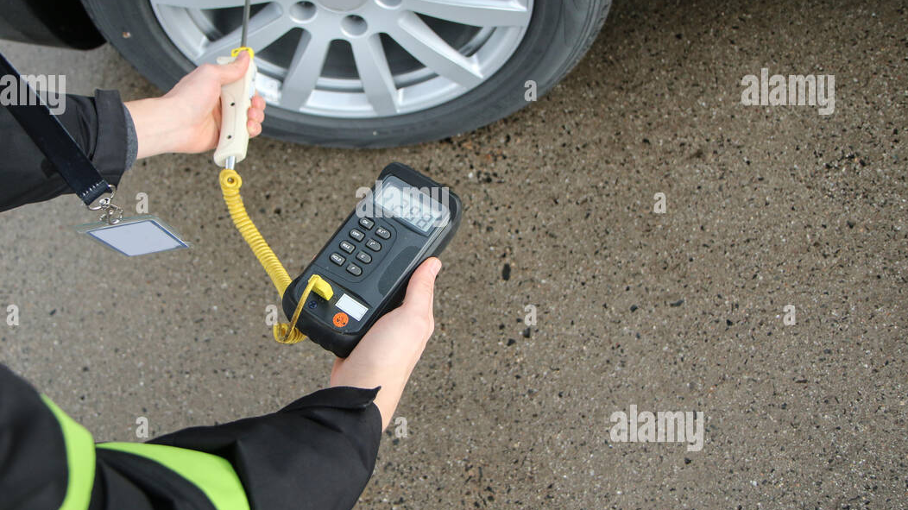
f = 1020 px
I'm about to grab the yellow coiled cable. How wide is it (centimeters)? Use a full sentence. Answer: The width of the yellow coiled cable is 1.3 cm.
